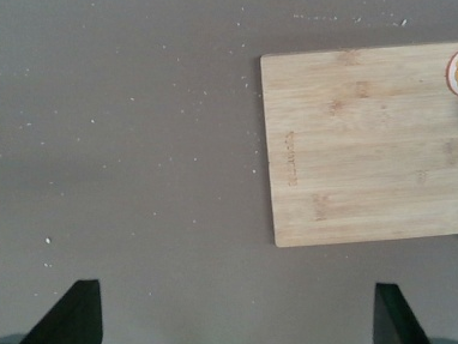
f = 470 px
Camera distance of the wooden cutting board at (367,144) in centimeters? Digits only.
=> 53.5
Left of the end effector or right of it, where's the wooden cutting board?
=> right
